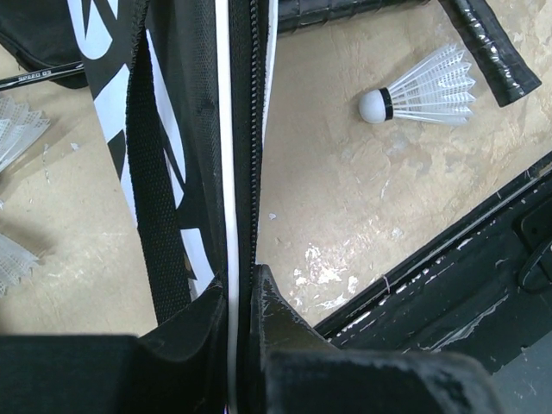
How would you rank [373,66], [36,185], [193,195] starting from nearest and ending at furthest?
[193,195], [36,185], [373,66]

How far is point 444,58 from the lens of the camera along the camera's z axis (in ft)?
0.903

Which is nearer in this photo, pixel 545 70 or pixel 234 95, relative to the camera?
pixel 234 95

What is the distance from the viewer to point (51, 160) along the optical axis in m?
0.282

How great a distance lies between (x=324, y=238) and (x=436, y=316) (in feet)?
0.394

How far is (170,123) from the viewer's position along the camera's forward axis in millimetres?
147

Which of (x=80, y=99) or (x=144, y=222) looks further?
(x=80, y=99)

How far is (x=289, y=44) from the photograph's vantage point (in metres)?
0.305

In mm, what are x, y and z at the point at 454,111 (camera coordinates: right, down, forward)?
(134, -72, 280)

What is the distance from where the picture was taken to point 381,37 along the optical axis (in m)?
0.316

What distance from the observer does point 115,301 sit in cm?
29.0

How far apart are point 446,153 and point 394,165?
49mm

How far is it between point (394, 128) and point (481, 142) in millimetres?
82

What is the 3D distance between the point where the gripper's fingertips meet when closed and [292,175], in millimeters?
170

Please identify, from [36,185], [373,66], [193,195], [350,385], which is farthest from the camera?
[373,66]

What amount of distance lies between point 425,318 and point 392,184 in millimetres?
119

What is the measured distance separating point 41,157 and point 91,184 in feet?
0.139

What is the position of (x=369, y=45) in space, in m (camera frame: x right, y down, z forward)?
(0.079, -0.136, 0.314)

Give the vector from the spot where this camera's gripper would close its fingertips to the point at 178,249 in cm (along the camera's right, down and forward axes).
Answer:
(-3.3, -0.7, 1.8)

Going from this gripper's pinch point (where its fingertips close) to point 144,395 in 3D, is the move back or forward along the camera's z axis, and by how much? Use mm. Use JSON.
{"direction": "back", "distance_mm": 104}

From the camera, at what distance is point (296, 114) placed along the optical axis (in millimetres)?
307

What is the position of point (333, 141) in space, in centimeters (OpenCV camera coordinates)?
(4.8, -5.4, 31.1)

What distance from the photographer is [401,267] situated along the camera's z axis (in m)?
0.320

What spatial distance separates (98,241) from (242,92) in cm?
22.8

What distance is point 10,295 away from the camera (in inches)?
10.99

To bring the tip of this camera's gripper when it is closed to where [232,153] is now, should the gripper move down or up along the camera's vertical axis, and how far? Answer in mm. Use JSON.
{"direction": "up", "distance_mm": 43}

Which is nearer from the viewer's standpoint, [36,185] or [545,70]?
[36,185]
